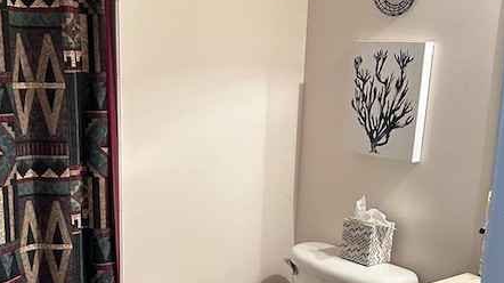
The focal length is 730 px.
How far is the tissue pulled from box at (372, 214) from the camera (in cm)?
225.0
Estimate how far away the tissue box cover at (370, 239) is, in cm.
221.9
